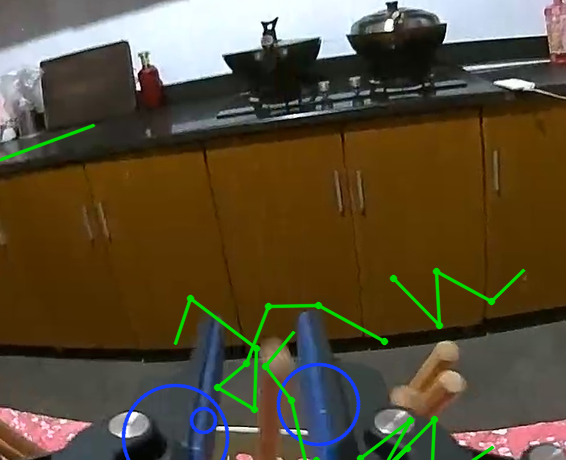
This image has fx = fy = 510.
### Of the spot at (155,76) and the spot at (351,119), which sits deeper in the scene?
The spot at (155,76).

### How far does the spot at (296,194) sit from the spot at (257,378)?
0.59 meters.

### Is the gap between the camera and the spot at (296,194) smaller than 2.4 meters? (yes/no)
Yes.

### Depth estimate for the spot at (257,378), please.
1.55 meters.

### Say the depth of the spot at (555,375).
1.27 meters.

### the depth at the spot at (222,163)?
1.39 meters.

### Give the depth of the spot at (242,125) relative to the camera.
1.34 meters.

